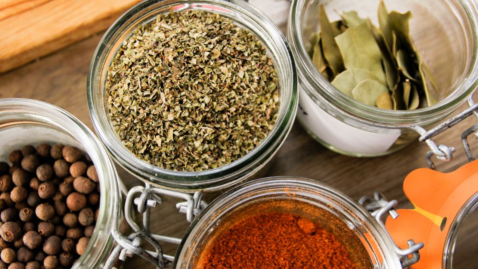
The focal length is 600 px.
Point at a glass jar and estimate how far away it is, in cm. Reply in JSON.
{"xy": [289, 198], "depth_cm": 19.9}
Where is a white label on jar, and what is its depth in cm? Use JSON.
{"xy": [340, 130], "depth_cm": 20.5}
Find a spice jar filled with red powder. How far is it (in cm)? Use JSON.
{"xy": [286, 231], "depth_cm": 19.8}
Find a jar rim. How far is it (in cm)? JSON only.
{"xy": [291, 190], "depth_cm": 19.5}
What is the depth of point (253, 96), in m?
0.192
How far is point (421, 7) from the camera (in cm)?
22.1
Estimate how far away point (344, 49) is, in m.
0.206
